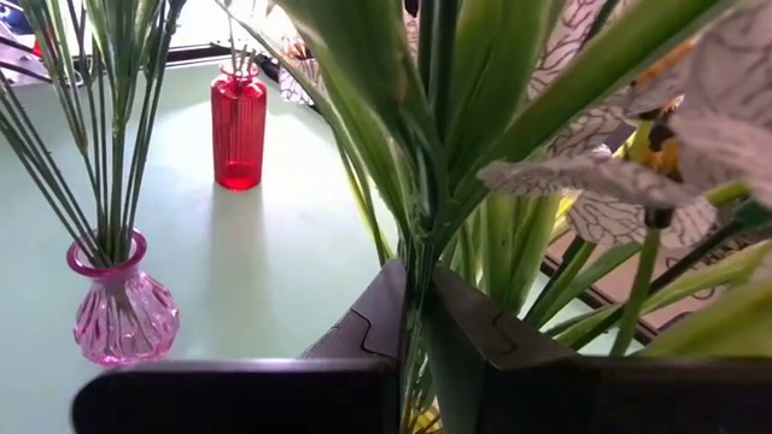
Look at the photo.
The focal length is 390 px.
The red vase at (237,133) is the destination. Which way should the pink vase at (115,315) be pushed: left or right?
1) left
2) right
2
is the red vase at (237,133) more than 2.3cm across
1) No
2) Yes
2
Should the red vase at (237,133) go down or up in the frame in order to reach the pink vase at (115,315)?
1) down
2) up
1
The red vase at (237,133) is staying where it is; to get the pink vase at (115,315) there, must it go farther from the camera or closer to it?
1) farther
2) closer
1
